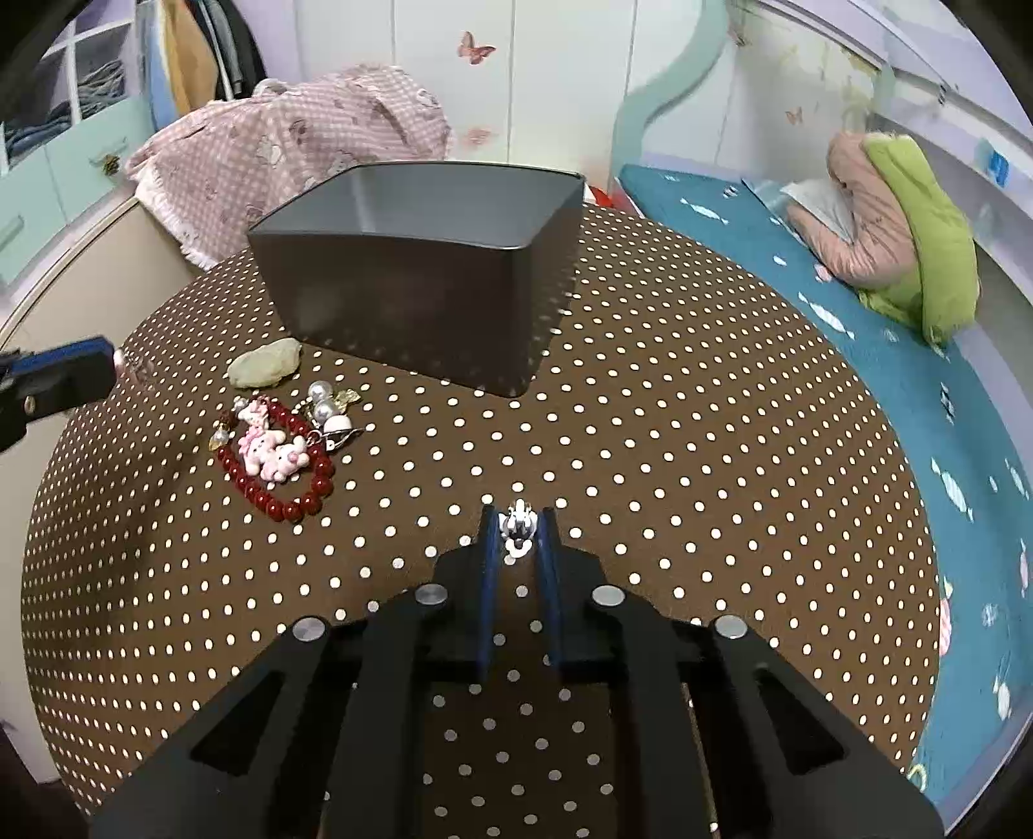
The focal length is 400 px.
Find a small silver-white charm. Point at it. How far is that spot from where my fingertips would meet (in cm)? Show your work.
Where the fingertips would meet: pixel (519, 530), depth ≈ 12.9 cm
Small silver-white charm: pixel (518, 528), depth ≈ 12.4 cm
Ahead = object depth − fingertip depth = 12.4 − 12.9 = -0.5 cm
Right of the fingertips ≈ -0.1 cm
Down from the fingertips ≈ -0.2 cm
Distance = √(ahead² + right² + down²) = √((-0.5)² + (-0.1)² + (-0.2)²) = 0.5 cm
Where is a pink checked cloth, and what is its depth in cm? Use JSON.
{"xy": [224, 164], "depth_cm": 51.5}
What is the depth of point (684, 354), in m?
0.185
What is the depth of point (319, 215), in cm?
14.5
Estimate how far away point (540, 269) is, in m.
0.136
